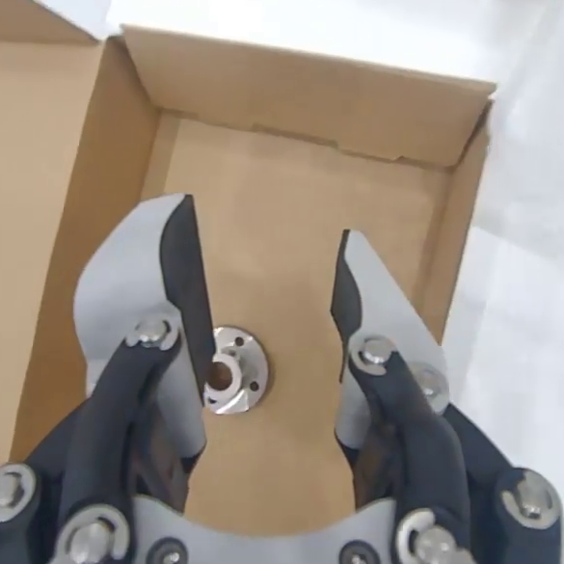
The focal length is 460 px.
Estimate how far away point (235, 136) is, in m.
0.307
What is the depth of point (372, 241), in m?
0.285
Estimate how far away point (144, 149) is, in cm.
31.3
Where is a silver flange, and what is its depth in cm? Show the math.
Position in the image: (236, 381)
Endpoints: (232, 414), (245, 331)
Span in pixels = sqrt((245 - 232)^2 + (414 - 331)^2) = 84 px
Physical span ≈ 5.4 cm
Distance from the camera = focal length * physical span / span in pixels = 460 * 5.4 / 84 = 29.6 cm
